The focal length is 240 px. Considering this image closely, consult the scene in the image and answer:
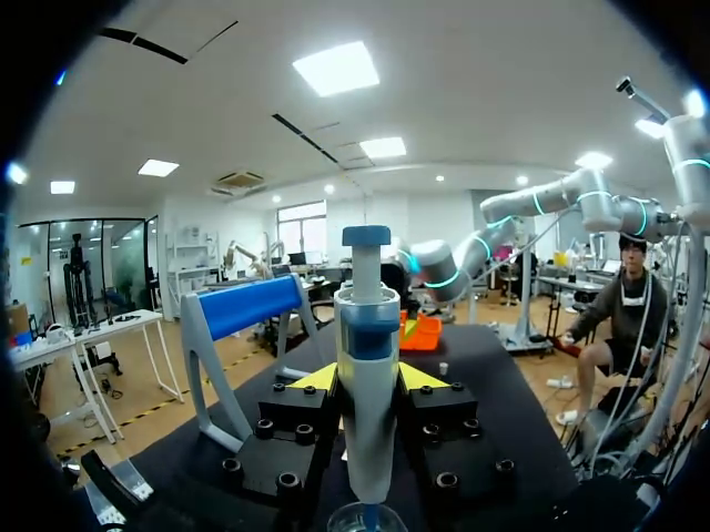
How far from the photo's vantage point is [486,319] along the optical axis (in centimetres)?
329.4

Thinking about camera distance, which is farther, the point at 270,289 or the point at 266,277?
the point at 266,277

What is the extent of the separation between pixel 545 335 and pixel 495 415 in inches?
112.54

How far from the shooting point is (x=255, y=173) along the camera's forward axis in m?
3.539

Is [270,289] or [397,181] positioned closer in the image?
[270,289]

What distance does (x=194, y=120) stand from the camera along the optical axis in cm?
155.6

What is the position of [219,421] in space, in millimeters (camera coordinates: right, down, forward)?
(-295, 289, 336)

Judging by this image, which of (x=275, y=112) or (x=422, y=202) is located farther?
(x=422, y=202)

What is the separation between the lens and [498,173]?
3.720 meters

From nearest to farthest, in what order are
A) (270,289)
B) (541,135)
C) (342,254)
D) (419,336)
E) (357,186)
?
1. (270,289)
2. (419,336)
3. (541,135)
4. (357,186)
5. (342,254)

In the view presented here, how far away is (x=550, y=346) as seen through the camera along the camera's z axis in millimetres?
1829

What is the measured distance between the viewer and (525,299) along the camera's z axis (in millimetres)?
2203

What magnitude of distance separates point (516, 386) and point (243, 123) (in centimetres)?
304.7

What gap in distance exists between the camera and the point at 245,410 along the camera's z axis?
0.393 meters

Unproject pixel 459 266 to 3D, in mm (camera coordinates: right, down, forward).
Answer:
(263, -31, 633)

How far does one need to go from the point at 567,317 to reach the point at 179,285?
6.836 m

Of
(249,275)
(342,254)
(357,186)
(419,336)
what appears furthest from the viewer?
(342,254)

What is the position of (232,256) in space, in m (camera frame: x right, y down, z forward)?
(-1.730, -0.270, 2.678)

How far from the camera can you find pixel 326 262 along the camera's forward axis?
19.474ft

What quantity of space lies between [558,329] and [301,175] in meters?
5.048

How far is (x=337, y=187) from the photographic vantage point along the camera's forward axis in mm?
4869

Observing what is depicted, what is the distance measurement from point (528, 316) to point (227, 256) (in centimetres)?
372.9

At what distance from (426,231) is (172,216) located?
5607mm
